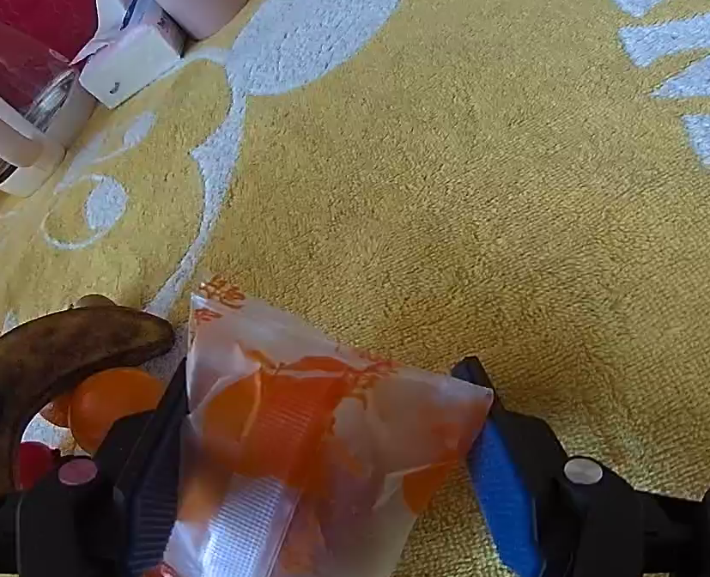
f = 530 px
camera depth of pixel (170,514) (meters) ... 0.09
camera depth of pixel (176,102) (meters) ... 0.32
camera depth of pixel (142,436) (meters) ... 0.09
